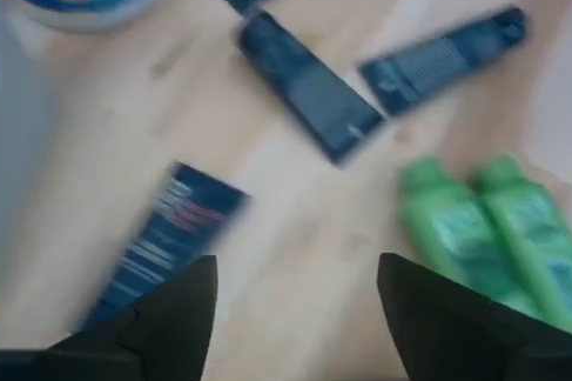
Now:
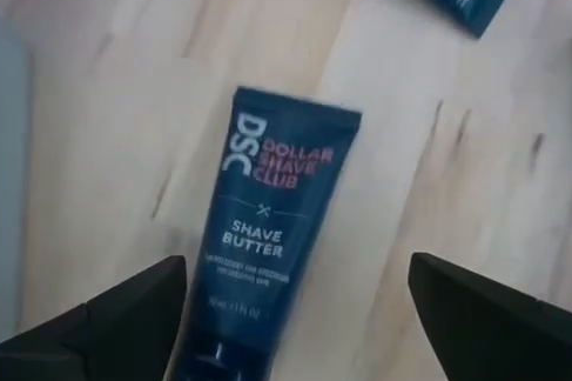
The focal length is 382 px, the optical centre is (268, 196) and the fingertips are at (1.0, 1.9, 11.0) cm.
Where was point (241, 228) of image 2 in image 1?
[149, 245]
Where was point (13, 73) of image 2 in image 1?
[45, 121]
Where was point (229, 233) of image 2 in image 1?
[141, 246]
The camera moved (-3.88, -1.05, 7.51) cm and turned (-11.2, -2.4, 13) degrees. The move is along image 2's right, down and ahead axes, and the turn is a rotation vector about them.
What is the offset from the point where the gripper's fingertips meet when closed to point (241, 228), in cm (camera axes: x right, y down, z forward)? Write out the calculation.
Match in image 1: (149, 245)
Lens distortion: small
With the camera's turn undone = (149, 245) rotated by (11.2, 2.4, -13) degrees = (173, 194)
Parallax in x = 173 - 241 = -68 px
Pixels from centre = 173 - 268 = -95 px
Depth = (focal length * move right - pixels from centre * move ahead) / parallax = (382 * (-3.88) - (-95) * 7.51) / (-68) = (-1482.16 - (-713.45)) / (-68) = -768.71 / (-68) = 11.3 cm
Right of the camera = (x - centre x) * depth / focal length = (241 - 268) * 11.3 / 382 = -0.8 cm
Down from the camera = (y - centre y) * depth / focal length = (228 - 196) * 11.3 / 382 = 0.9 cm
From the fingertips = (right, down, depth) - fingertips = (-0.8, 0.9, 11.3) - (1.0, 1.9, 11.0) = (-1.8, -1.0, 0.3) cm
Between the fingers? maybe
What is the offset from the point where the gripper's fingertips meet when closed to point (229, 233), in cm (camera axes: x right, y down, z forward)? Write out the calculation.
Match in image 1: (141, 246)
Lens distortion: small
With the camera's turn undone = (141, 246) rotated by (11.2, 2.4, -13) degrees = (166, 196)
Parallax in x = 166 - 229 = -63 px
Pixels from centre = 166 - 268 = -102 px
Depth = (focal length * move right - pixels from centre * move ahead) / parallax = (382 * (-3.88) - (-102) * 7.51) / (-63) = (-1482.16 - (-766.02)) / (-63) = -716.14 / (-63) = 11.4 cm
Right of the camera = (x - centre x) * depth / focal length = (229 - 268) * 11.4 / 382 = -1.2 cm
Down from the camera = (y - centre y) * depth / focal length = (233 - 196) * 11.4 / 382 = 1.1 cm
From the fingertips = (right, down, depth) - fingertips = (-1.2, 1.1, 11.4) - (1.0, 1.9, 11.0) = (-2.2, -0.8, 0.4) cm
Between the fingers? maybe
